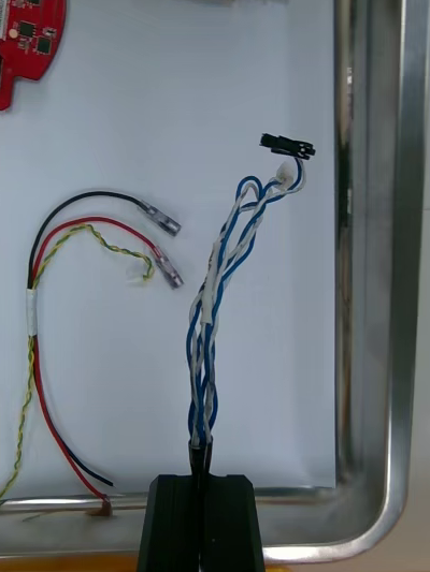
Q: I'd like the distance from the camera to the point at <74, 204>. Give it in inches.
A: around 7.8 in
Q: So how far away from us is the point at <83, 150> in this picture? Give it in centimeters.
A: around 19.3 cm
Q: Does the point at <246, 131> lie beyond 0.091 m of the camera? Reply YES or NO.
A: YES
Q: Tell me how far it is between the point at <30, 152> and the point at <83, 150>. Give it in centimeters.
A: around 2.5 cm
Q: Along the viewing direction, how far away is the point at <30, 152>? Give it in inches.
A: around 7.6 in
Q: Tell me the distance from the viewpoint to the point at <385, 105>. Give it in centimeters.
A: around 16.9 cm
